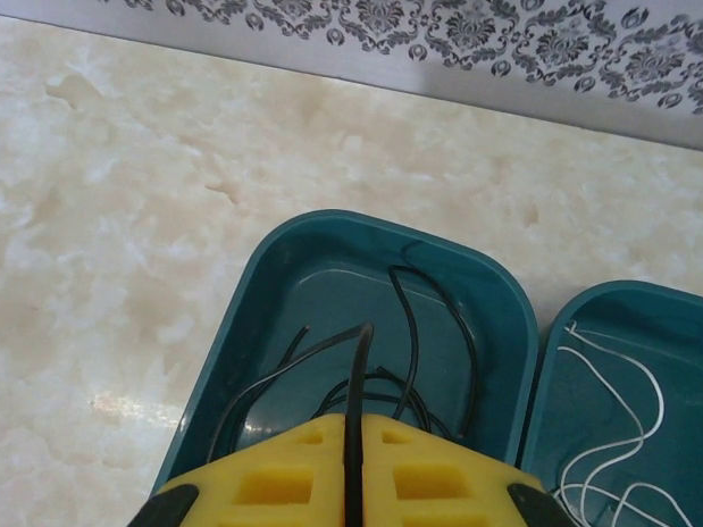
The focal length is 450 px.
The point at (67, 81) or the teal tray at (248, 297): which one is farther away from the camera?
That's the point at (67, 81).
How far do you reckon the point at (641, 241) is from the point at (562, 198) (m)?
About 0.063 m apart.
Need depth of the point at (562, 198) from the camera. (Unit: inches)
That's 13.1 in.
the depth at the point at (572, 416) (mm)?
Depth: 285 mm.
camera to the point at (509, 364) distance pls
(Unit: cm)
About 25.5 cm from the camera.
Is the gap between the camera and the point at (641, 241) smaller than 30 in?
yes
